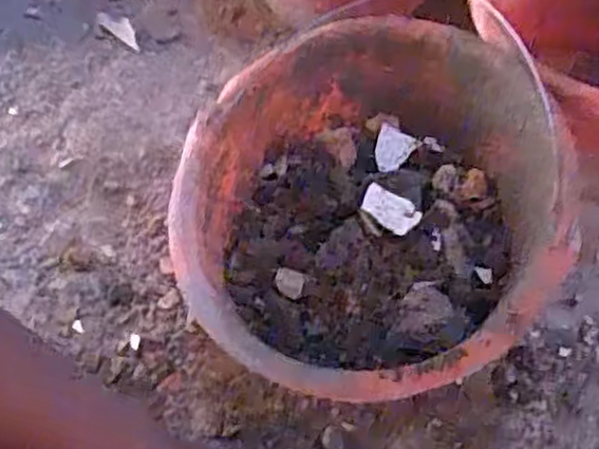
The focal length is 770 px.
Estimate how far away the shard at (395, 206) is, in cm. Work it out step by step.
Opposite edges: (363, 196), (418, 225)
Real size ≈ 3.9 cm
Size in pixels = √((418 − 363)² + (225 − 196)²) = 62 px
Distance from the camera = focal length × real size / size in pixels = 770 × 3.9 / 62 = 48.4 cm
